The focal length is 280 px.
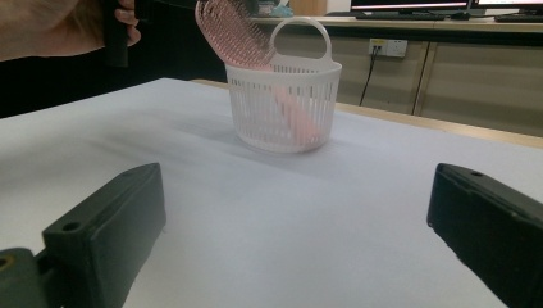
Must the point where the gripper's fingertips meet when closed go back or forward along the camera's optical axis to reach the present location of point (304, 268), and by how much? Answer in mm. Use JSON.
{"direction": "forward", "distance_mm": 75}

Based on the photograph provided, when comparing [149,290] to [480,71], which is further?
[480,71]

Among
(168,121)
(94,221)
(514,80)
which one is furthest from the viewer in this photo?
(514,80)

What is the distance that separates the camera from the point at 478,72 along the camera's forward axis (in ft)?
3.948

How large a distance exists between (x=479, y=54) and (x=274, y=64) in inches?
48.59

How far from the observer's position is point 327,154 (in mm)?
325

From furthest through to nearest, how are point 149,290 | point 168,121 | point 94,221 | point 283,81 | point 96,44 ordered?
point 168,121
point 96,44
point 283,81
point 149,290
point 94,221

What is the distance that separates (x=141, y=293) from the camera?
6.86 inches

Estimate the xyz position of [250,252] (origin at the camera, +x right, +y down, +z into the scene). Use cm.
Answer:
(-1.5, 7.1, 20.1)

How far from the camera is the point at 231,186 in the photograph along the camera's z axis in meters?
0.273

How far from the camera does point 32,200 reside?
25.8cm

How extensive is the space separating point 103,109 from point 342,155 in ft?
1.335

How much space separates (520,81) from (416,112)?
0.400m

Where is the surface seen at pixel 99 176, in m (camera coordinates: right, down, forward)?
(-0.181, 0.023, 0.292)

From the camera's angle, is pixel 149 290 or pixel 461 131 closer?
pixel 149 290

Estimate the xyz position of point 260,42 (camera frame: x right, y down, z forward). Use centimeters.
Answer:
(-1.3, -14.4, 36.0)

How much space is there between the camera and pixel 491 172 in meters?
0.286

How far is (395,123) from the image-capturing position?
401 millimetres

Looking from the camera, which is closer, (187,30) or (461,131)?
(461,131)

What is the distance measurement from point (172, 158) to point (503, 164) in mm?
368

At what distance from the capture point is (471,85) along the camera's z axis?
123.4 centimetres

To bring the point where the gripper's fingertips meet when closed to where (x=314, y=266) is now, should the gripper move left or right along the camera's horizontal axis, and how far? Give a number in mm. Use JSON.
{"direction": "right", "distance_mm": 21}

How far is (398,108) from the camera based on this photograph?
4.679ft

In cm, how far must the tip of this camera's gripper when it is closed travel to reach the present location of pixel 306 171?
18.5

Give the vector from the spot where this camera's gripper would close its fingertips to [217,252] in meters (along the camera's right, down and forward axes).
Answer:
(-0.048, 0.063, 0.089)

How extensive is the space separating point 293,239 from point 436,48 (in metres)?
1.378

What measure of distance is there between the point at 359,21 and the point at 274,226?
45.52 inches
